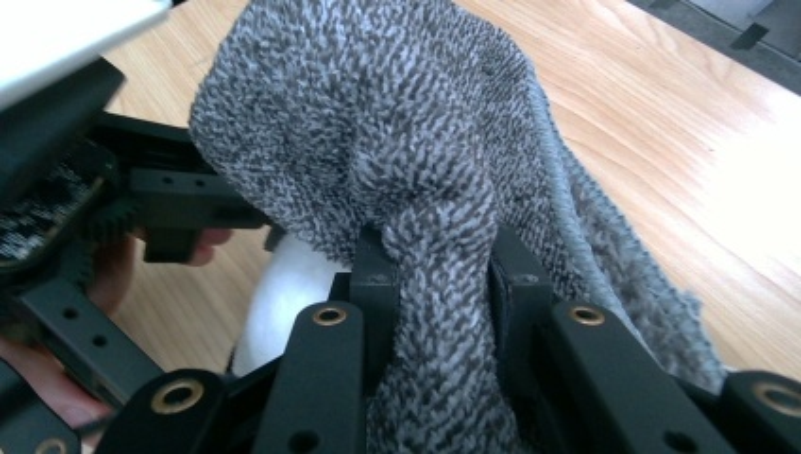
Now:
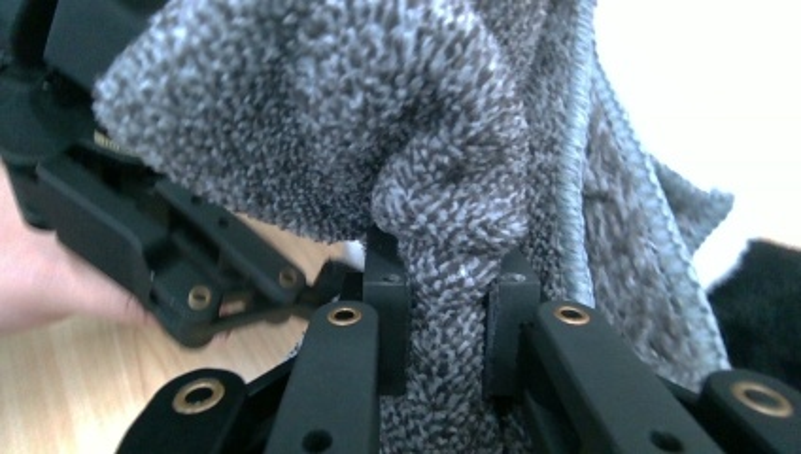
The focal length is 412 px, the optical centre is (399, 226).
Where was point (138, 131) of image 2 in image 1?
moved
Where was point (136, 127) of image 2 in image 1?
moved
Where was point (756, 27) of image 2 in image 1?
[632, 84]
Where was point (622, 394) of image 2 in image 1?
on the gripper
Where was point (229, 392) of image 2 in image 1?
on the gripper
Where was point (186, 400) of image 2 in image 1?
on the gripper
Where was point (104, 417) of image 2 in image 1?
out of view
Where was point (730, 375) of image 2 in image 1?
on the gripper
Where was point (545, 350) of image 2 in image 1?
on the gripper
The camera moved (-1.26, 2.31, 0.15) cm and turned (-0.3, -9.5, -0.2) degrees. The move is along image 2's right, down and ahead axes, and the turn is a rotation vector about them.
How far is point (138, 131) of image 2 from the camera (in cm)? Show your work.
In image 1: it moved, so can't triangulate
Depth by eye ≈ 6.4 cm
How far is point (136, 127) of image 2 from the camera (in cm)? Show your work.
In image 1: it moved, so can't triangulate
Depth by eye ≈ 6.3 cm
